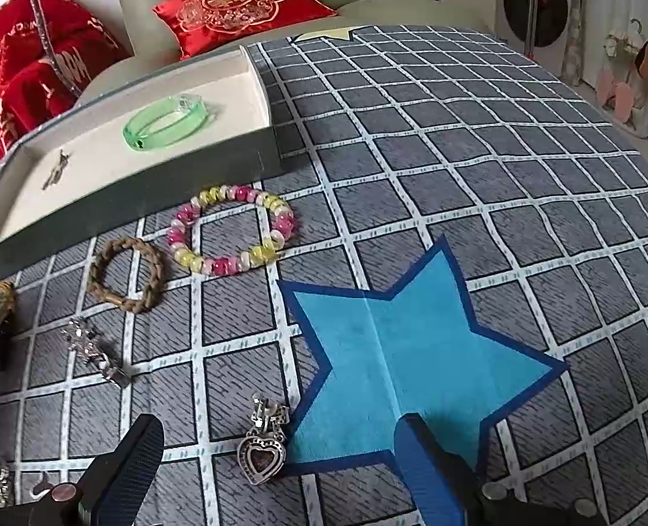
<question>Along the optical axis, what's the offset from point (259, 146) to point (377, 103)?</question>
<answer>Around 7.1 cm, I think.</answer>
<question>Which is the more faraway one, point (115, 121) or point (313, 520)?</question>
<answer>That's point (115, 121).</answer>
<question>Camera distance of point (299, 82)?</question>
<answer>Approximately 31.0 cm.</answer>
